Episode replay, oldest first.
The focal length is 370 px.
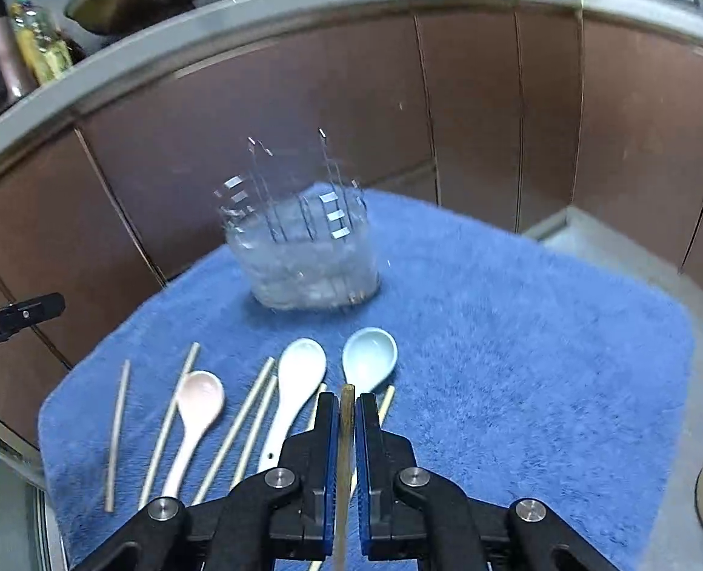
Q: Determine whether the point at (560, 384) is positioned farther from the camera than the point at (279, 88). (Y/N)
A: N
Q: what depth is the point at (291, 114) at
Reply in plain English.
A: Close to 53.7 cm.
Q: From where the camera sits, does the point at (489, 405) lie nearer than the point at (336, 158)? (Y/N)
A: Y
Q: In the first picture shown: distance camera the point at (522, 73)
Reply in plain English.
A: The depth is 70.2 cm.
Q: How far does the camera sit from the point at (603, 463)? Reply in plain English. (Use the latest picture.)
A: It's roughly 21.1 cm from the lens.
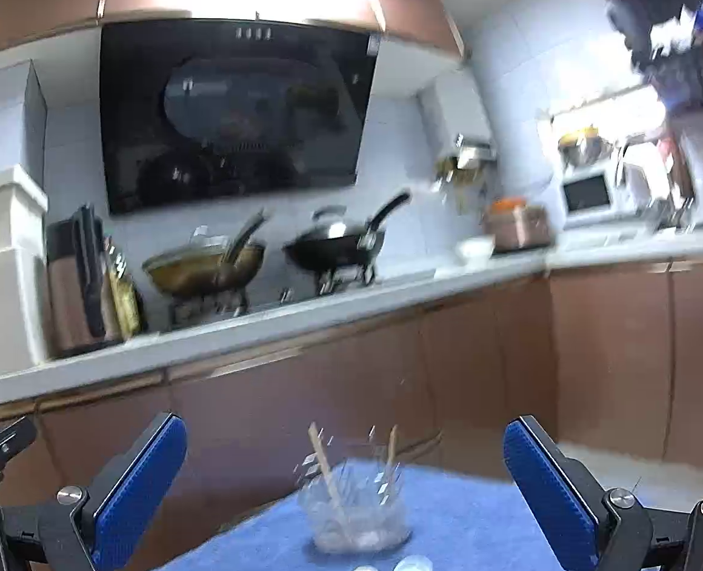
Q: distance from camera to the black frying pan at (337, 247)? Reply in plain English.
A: 102.3 cm from the camera.
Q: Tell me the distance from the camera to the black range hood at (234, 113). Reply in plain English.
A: 92.0 cm from the camera.
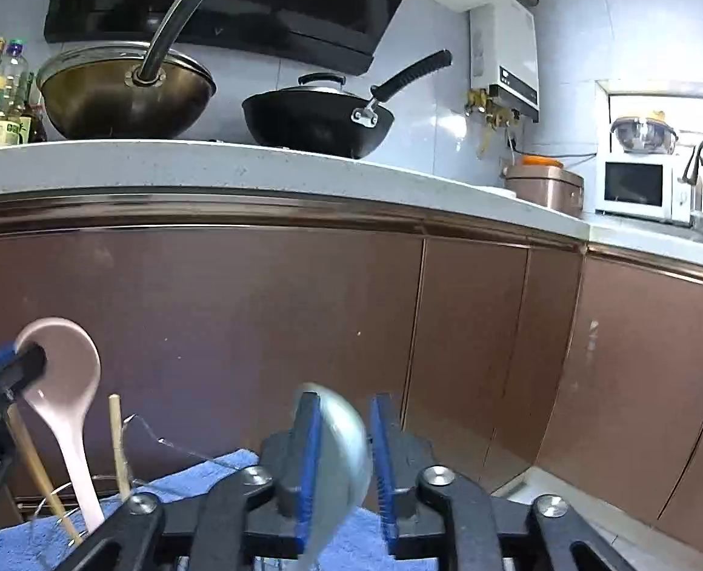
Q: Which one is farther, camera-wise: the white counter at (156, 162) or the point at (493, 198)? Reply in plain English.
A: It's the point at (493, 198).
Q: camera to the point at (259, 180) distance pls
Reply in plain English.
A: It's roughly 35.4 cm from the lens.
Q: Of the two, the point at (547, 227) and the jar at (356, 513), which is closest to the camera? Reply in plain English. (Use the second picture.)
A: That would be the jar at (356, 513).
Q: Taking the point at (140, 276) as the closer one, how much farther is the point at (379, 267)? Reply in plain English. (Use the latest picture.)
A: It's 15.4 cm deeper.
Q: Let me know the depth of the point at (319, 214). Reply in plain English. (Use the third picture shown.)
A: Somewhere near 40.8 cm.
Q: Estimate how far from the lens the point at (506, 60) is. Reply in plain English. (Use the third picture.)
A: The depth is 115.7 cm.
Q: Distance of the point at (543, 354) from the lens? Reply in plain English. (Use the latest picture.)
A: 78.5 cm, roughly.
